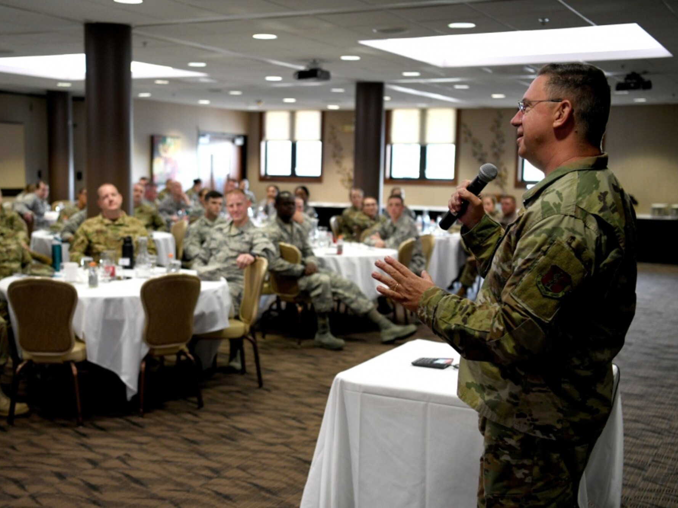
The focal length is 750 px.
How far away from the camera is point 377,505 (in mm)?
2951

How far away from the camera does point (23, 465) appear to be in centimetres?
434

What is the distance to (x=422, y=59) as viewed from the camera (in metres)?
10.4

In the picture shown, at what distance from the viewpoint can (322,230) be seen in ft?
31.9

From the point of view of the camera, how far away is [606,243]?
1.91 meters

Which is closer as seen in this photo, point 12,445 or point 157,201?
point 12,445

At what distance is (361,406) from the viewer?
118 inches

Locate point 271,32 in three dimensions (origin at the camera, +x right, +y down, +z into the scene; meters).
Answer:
(-0.74, -2.44, 8.28)

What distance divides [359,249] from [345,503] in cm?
595

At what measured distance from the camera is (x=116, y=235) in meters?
6.85

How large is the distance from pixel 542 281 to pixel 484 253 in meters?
0.63

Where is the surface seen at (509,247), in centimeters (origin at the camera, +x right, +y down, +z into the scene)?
(46, -2, 202)

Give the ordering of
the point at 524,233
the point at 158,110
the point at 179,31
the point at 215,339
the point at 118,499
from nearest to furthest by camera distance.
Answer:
the point at 524,233 < the point at 118,499 < the point at 215,339 < the point at 179,31 < the point at 158,110

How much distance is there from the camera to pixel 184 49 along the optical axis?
975cm

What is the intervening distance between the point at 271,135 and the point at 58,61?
347 inches

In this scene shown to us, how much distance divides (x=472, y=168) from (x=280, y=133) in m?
5.79

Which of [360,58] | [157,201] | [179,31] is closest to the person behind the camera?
[179,31]

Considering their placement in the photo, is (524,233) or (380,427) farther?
(380,427)

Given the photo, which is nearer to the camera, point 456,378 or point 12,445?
point 456,378

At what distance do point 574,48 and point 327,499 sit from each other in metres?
8.83

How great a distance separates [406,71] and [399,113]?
27.4 feet

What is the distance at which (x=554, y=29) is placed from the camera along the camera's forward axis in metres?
8.15

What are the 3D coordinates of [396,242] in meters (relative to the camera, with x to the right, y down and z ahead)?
(0.70, -0.15, 9.21)
